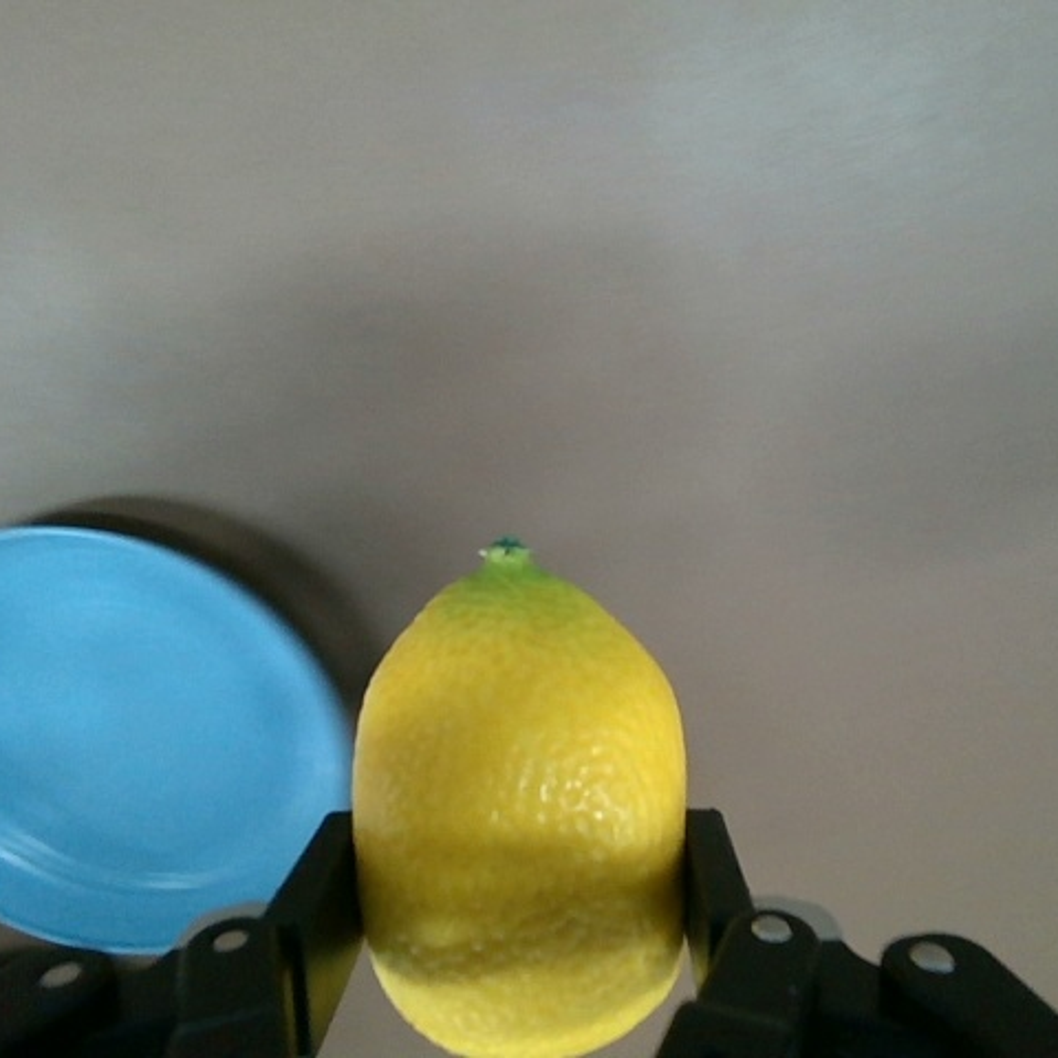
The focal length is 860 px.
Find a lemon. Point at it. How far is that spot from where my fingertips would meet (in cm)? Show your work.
Where the fingertips would meet: at (524, 843), depth ≈ 16.4 cm
Lemon: at (519, 739), depth ≈ 13.5 cm
Forward = object depth − fingertip depth = 13.5 − 16.4 = -2.9 cm
Right of the fingertips ≈ 0.1 cm
Down from the fingertips ≈ -2.7 cm
Distance = √(forward² + right² + down²) = √((-2.9)² + 0.1² + (-2.7)²) = 4.0 cm
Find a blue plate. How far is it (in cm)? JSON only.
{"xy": [113, 743], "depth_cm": 35.3}
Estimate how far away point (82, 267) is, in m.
0.298
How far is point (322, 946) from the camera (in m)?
0.128
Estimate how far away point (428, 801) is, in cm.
13.4
